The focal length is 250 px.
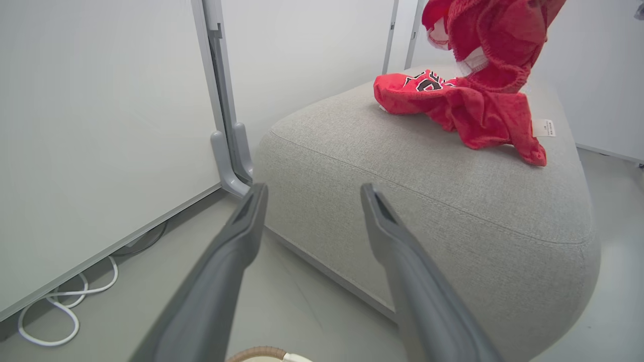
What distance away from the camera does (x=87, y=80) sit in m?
0.417

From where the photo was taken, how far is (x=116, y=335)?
1.506 feet

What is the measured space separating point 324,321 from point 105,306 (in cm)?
47.5

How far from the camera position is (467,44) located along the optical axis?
10.92 inches

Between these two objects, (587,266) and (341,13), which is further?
(341,13)

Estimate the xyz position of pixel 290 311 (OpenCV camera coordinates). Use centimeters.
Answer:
(-6.7, 29.5, 51.6)

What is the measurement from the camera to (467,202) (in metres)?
0.299

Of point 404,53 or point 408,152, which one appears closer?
point 408,152

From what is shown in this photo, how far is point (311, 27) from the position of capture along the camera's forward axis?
83.5 cm

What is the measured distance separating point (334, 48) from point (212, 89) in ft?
1.870

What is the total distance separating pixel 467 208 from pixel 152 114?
0.620 metres

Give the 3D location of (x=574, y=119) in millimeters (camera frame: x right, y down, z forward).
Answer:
(1138, -241, 1054)

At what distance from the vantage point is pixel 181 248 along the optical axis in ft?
2.109

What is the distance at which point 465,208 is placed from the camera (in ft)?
0.973

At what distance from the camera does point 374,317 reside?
0.507 meters

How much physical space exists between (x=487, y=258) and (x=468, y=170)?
11.5 cm

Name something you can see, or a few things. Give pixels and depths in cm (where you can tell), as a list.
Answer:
- red jersey [422, 90]
- shorts [495, 35]: 25.8 cm
- seat [427, 201]: 31.5 cm
